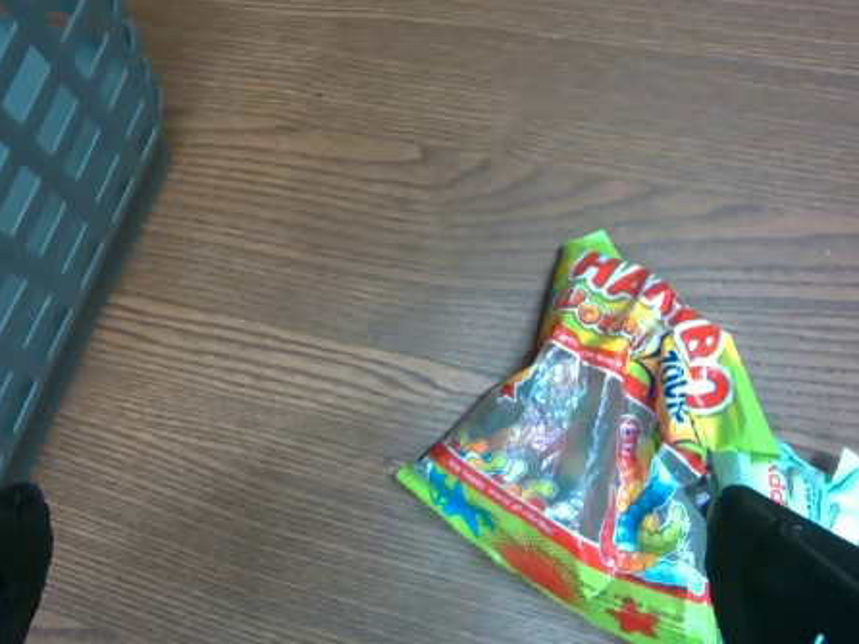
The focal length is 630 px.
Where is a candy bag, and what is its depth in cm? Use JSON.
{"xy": [563, 477], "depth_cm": 26.7}
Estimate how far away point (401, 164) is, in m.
0.361
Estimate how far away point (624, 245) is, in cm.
33.4
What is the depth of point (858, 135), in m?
0.341
